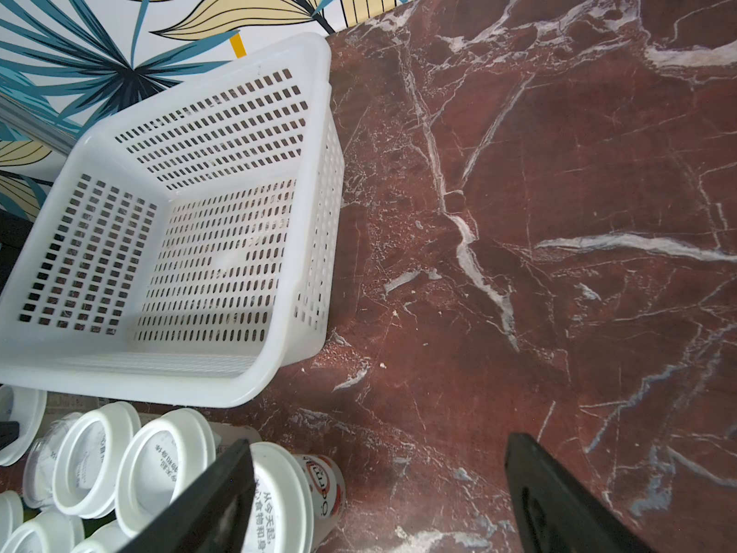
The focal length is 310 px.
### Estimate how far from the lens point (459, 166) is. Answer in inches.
Roughly 10.9 inches.

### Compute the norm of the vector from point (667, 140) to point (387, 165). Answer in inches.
Roughly 8.6 inches.

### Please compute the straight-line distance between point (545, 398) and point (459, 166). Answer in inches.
Roughly 7.4 inches.

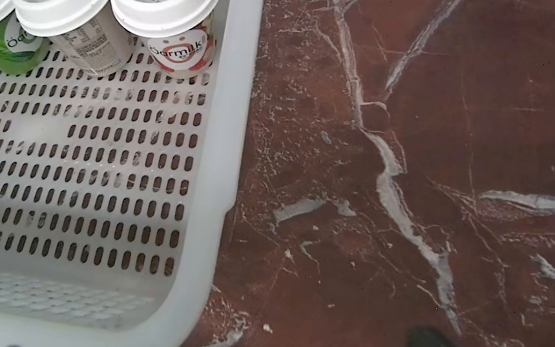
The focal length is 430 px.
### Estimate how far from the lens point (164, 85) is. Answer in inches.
Roughly 12.5 inches.

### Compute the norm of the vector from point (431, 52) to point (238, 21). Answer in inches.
Roughly 6.6 inches.

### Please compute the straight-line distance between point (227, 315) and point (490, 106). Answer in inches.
Roughly 8.2 inches.

